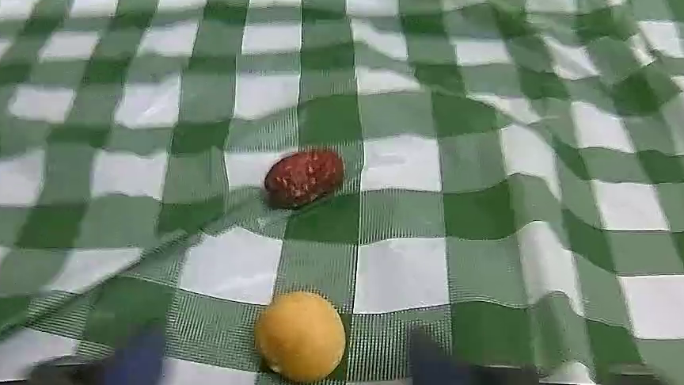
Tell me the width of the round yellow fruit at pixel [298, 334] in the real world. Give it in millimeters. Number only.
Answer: 27
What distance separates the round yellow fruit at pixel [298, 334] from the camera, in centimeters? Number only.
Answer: 16.8
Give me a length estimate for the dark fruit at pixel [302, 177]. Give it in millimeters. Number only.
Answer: 32
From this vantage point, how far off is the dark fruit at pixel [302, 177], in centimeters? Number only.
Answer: 22.8
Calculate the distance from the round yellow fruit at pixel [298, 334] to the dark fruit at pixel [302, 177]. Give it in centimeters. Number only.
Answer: 7.6
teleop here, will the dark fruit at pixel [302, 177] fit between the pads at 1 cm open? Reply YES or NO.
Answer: NO.
